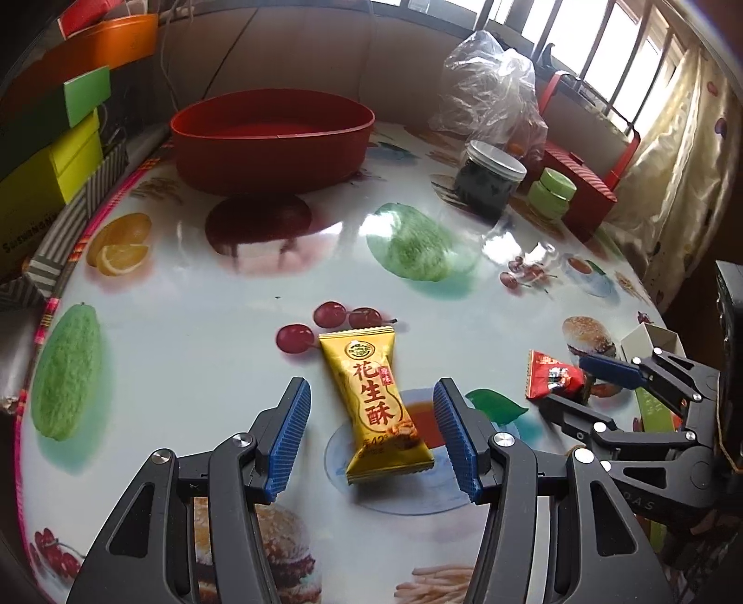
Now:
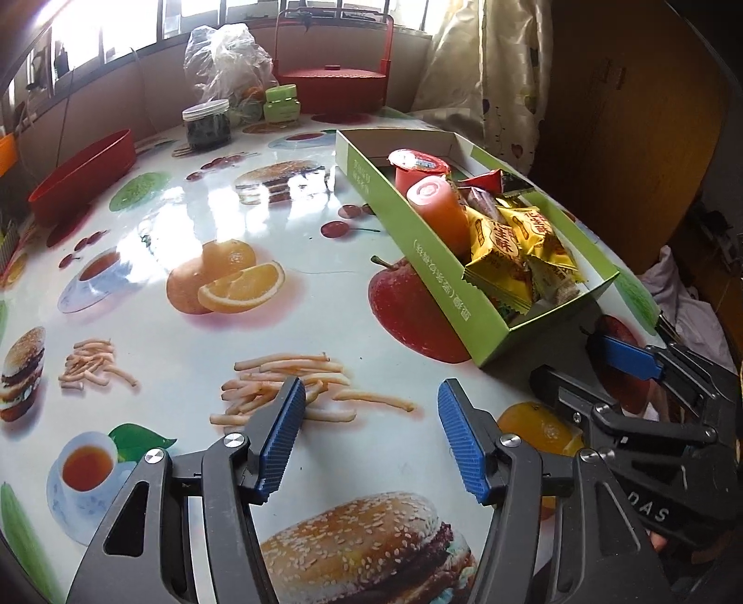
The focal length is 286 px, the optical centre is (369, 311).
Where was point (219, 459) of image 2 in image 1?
on the gripper
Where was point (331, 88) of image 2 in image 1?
[585, 196]
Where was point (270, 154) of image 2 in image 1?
[569, 289]
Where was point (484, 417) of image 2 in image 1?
on the gripper
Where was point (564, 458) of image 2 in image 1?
on the gripper
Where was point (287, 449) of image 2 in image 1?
on the gripper
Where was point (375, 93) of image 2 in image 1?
[605, 214]
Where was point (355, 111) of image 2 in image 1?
[587, 227]
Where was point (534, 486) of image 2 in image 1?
on the gripper
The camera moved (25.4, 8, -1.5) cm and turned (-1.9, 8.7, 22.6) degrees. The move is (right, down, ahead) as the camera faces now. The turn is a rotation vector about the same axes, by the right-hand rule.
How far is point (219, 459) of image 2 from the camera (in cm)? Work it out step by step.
In image 1: it moves with the camera, so can't triangulate
Depth by eye ≈ 6.5 cm
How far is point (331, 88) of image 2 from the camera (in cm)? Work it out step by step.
In image 1: (585, 196)
Lens distortion: too large to triangulate
Depth by eye ≈ 37.2 cm
